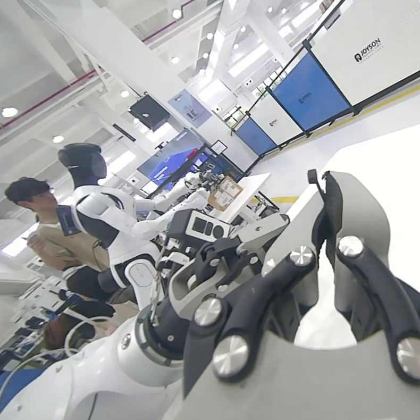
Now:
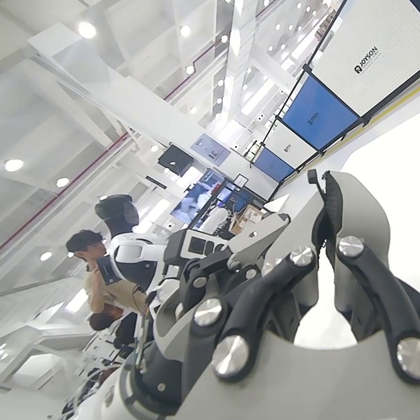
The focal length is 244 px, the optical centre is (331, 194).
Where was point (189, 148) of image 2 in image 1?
[166, 102]
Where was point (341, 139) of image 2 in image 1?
[329, 124]
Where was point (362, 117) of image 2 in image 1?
[354, 107]
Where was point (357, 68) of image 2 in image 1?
[357, 56]
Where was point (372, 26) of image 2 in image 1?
[379, 16]
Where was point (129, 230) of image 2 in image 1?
[95, 182]
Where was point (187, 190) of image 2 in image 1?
[159, 147]
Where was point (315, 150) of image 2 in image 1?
[301, 130]
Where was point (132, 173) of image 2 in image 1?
[96, 117]
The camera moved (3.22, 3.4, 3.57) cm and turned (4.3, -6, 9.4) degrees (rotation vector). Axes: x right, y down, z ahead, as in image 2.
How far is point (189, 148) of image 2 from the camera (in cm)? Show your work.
Same point in image 1: (166, 102)
Lens distortion: too large to triangulate
Depth by eye ≈ 395.6 cm
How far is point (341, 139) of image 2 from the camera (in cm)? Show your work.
Same point in image 1: (329, 124)
Lens distortion: small
Corrected for the turn = (329, 124) rotated by (-4.3, 6, -9.4) degrees = (345, 142)
Disparity in x = 345 − 341 = 4 px, too small to triangulate
Depth by eye ≈ 353.3 cm
